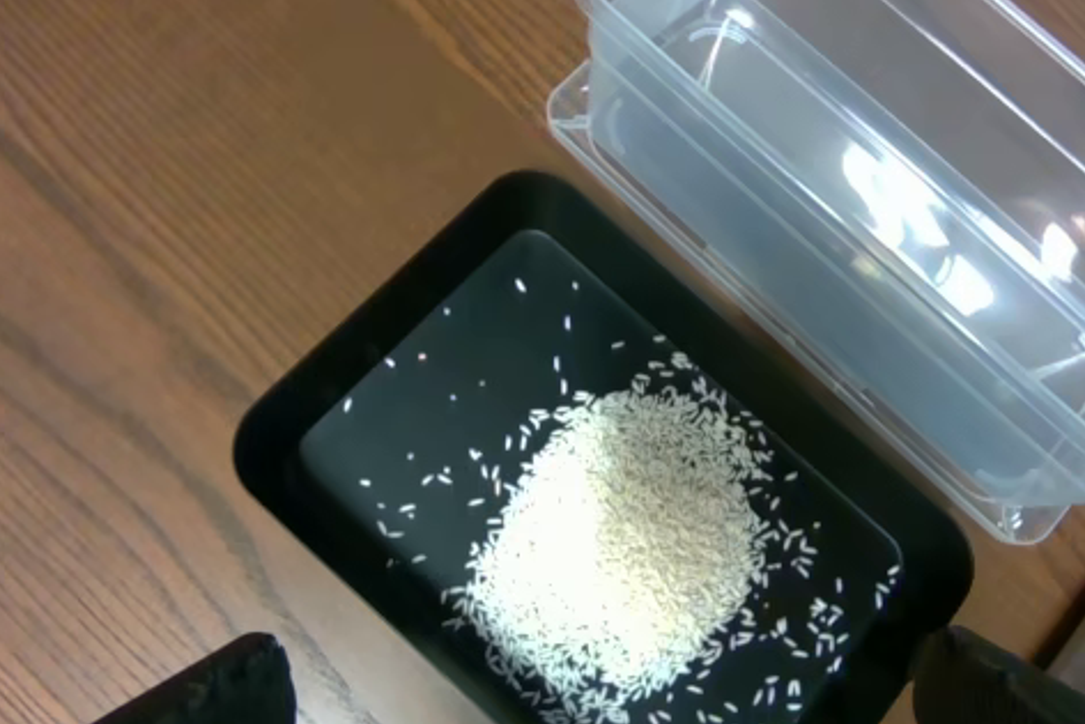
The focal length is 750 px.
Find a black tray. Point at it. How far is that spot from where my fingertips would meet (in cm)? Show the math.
Where the fingertips would meet: pixel (591, 670), depth ≈ 9.5 cm
Black tray: pixel (442, 405), depth ≈ 34.1 cm
Forward = object depth - fingertip depth = 34.1 - 9.5 = 24.6 cm
Right of the fingertips ≈ -7.0 cm
Down from the fingertips ≈ -3.4 cm
Distance = √(forward² + right² + down²) = √(24.6² + (-7.0)² + (-3.4)²) = 25.8 cm
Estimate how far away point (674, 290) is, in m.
0.355
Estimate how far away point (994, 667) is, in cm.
7.9
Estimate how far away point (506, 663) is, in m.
0.320
